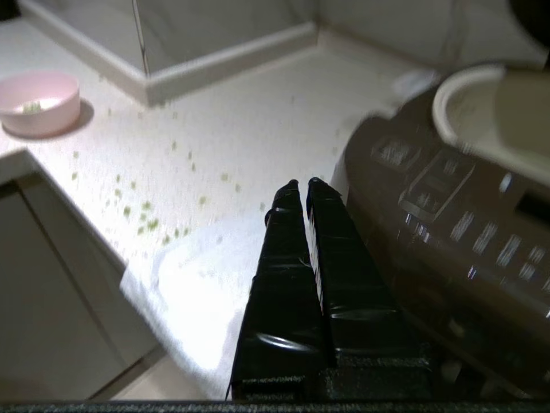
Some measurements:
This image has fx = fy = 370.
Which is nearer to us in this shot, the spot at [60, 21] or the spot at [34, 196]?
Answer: spot at [34, 196]
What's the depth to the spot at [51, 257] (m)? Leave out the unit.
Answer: 0.630
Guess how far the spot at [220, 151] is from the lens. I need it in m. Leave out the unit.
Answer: 0.509
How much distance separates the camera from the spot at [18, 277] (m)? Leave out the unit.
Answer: 0.606
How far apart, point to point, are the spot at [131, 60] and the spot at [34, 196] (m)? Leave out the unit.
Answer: 0.252
